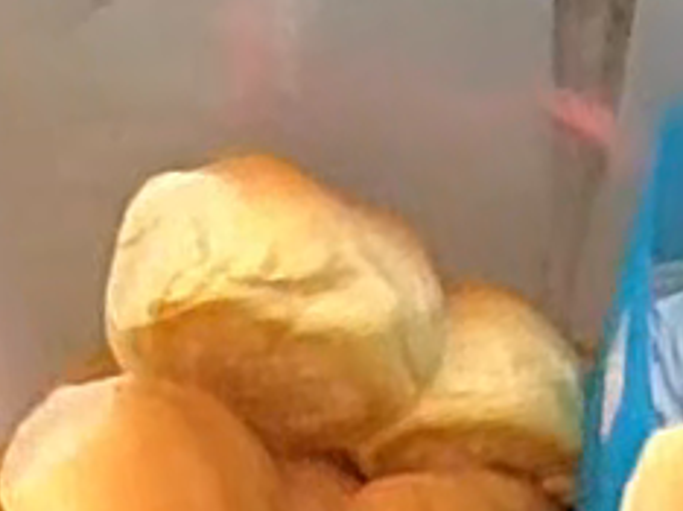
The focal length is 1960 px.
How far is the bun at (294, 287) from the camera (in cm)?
51.9
